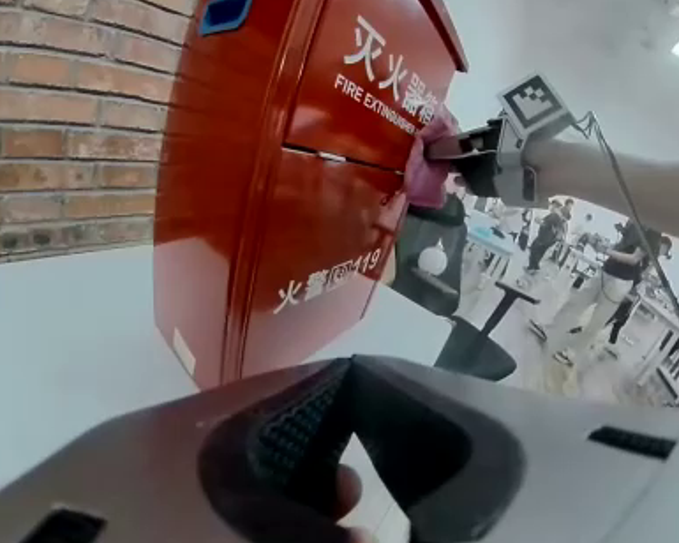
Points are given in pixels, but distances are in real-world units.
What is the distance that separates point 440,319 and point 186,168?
627 mm

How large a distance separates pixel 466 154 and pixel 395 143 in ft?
0.32

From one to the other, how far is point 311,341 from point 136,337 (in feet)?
0.83

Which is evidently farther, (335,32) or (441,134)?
(441,134)

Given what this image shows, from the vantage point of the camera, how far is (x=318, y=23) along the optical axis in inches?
5.24

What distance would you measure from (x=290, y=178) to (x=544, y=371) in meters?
2.73

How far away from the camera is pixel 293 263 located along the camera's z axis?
25.4cm

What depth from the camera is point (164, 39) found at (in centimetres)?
32.5

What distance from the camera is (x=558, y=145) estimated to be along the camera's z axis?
234 millimetres

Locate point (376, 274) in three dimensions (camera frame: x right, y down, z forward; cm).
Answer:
(6.4, 0.5, 46.6)

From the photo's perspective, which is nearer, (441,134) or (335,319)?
(441,134)

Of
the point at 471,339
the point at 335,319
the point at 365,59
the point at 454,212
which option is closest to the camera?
the point at 365,59

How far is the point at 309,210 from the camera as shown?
23.4 cm

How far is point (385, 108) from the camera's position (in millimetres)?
240

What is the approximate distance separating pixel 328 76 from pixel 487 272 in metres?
3.76

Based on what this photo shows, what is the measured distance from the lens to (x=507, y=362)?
1050mm

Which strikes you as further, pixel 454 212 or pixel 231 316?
pixel 454 212

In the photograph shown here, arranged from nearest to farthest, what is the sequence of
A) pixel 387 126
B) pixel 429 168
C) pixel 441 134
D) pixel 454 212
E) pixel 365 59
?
pixel 365 59
pixel 387 126
pixel 441 134
pixel 429 168
pixel 454 212

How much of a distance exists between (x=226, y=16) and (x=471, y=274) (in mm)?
3872

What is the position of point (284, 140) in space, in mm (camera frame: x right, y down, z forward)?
(-40, -92, 171)

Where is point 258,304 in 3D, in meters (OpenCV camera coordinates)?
(-0.074, 0.031, 0.241)

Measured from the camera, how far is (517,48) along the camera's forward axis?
1.80 meters

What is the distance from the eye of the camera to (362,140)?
24.0 centimetres
